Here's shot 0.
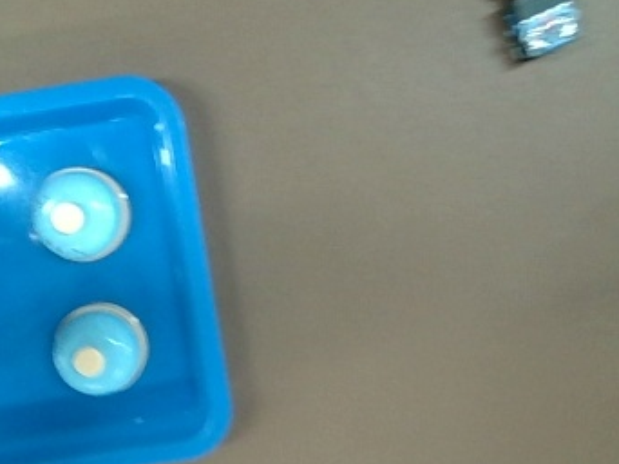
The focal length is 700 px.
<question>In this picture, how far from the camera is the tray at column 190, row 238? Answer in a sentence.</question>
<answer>The distance between the lens and the tray at column 190, row 238 is 46.6 centimetres.</answer>
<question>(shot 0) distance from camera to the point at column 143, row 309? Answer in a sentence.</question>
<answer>The image puts the point at column 143, row 309 at a depth of 49.6 centimetres.</answer>
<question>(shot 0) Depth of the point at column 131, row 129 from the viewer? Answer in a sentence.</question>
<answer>The estimated depth of the point at column 131, row 129 from the camera is 48.4 centimetres.</answer>
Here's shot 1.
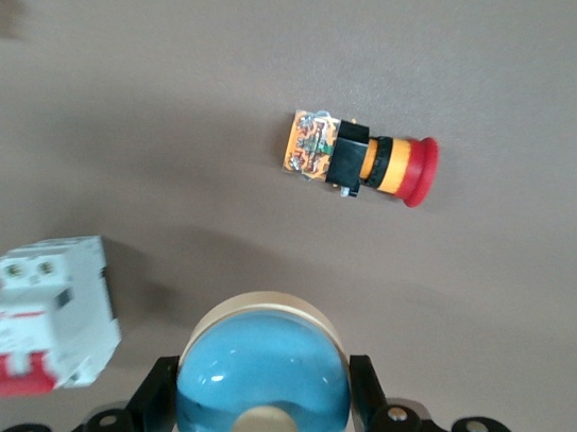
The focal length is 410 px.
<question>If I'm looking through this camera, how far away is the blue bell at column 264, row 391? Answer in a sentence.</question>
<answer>The blue bell at column 264, row 391 lies at roughly 11.9 centimetres from the camera.</answer>
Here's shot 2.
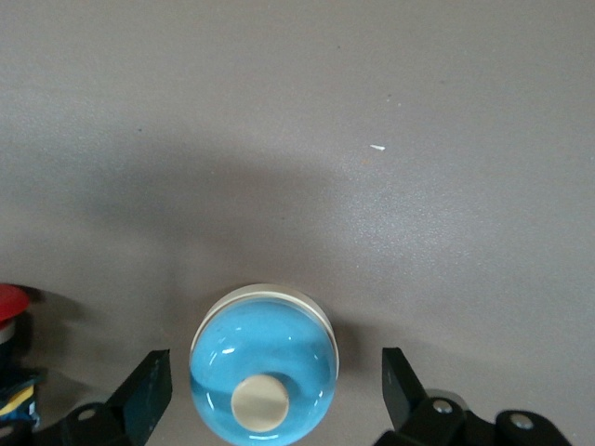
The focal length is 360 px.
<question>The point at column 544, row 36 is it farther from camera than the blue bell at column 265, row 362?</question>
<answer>Yes</answer>
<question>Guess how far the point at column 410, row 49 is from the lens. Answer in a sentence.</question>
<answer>From the look of it, the point at column 410, row 49 is 15.6 centimetres from the camera.</answer>
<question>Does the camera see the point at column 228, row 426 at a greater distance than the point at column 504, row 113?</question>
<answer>No</answer>
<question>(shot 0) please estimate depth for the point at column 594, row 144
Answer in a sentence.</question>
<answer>Looking through the camera, the point at column 594, row 144 is about 50.1 centimetres away.</answer>
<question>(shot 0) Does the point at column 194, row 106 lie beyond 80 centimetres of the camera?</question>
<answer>No</answer>
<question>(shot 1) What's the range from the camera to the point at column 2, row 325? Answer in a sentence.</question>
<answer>Measured from the camera, the point at column 2, row 325 is 19.2 centimetres away.</answer>
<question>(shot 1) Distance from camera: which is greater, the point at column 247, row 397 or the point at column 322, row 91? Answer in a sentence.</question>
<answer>Out of the point at column 247, row 397 and the point at column 322, row 91, the one further from the camera is the point at column 322, row 91.</answer>
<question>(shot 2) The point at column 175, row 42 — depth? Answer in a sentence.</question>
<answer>The distance between the lens and the point at column 175, row 42 is 15.3 centimetres.</answer>
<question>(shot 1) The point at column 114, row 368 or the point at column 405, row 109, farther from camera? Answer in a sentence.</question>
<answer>Ranking the point at column 114, row 368 and the point at column 405, row 109 by depth, the farther comes out as the point at column 114, row 368.</answer>
